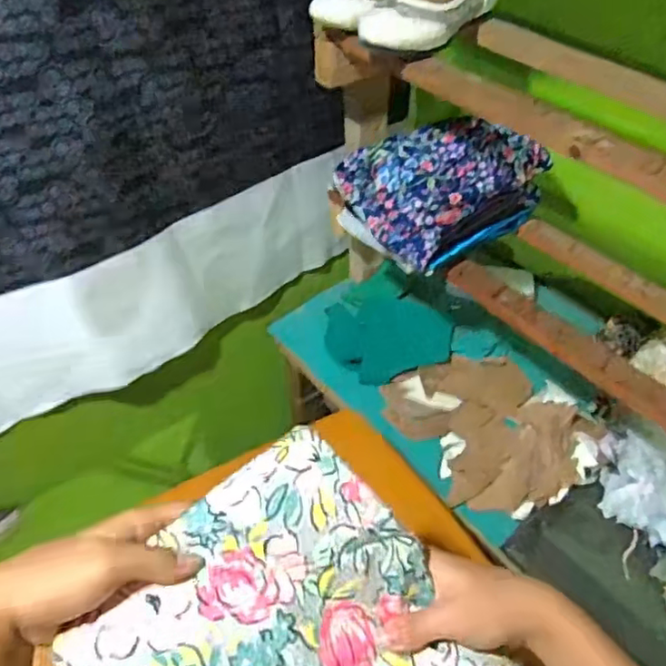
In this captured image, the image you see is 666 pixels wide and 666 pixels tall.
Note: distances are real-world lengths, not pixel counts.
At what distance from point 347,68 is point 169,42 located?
22.2 centimetres

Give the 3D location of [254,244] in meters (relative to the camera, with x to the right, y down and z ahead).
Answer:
(-0.130, -0.148, 0.989)

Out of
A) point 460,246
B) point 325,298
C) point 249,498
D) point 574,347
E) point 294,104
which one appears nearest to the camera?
point 249,498

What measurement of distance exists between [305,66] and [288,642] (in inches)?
29.07

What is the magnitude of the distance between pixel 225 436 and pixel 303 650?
862mm

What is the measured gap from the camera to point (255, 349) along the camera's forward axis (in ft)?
3.816

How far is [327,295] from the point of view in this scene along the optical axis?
1095 millimetres

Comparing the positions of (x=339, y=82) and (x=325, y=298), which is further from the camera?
(x=325, y=298)

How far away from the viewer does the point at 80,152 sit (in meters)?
0.699

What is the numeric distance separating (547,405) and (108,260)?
66.2 cm

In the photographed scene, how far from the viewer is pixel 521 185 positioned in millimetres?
785

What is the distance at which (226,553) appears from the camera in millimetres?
369

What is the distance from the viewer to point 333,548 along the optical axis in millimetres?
383

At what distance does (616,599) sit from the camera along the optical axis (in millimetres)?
759

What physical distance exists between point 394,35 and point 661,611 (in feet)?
2.402

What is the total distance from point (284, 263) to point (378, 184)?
1.107 feet

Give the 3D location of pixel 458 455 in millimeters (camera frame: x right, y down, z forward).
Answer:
(183, 175, 878)

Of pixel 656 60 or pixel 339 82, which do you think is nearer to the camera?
pixel 339 82

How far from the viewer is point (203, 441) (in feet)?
3.916

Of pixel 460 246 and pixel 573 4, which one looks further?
pixel 573 4

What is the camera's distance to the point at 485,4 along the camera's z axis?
70.7 cm

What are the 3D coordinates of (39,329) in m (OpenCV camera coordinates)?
(-0.406, -0.006, 0.845)

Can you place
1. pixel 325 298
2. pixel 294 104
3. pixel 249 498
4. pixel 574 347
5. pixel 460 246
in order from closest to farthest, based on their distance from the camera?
pixel 249 498
pixel 574 347
pixel 460 246
pixel 294 104
pixel 325 298
